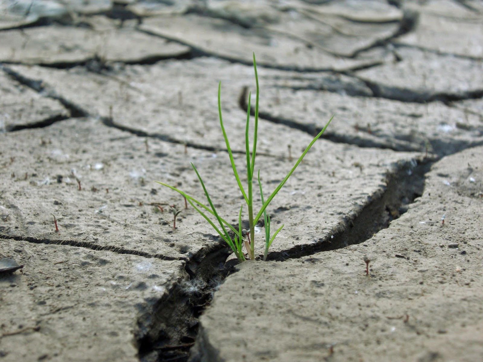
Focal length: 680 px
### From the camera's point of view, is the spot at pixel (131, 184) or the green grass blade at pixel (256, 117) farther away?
spot at pixel (131, 184)

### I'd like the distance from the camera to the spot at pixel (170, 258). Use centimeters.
32.3

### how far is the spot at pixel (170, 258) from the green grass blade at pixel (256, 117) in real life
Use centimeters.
8.0

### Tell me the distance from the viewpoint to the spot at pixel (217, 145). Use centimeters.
44.3

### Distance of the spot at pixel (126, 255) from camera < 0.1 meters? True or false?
false

